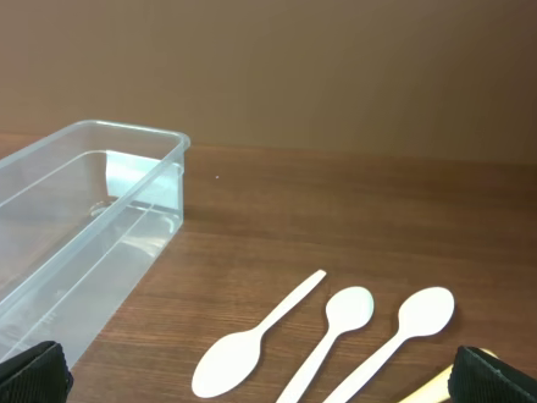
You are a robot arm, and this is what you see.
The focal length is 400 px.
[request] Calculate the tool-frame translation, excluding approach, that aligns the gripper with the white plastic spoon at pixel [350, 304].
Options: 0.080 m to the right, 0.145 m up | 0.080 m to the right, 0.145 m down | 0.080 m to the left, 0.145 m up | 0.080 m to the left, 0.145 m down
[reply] 0.080 m to the right, 0.145 m down
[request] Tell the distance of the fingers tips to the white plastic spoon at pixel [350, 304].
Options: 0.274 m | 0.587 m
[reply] 0.274 m
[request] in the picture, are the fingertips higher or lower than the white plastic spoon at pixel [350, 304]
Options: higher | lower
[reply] lower
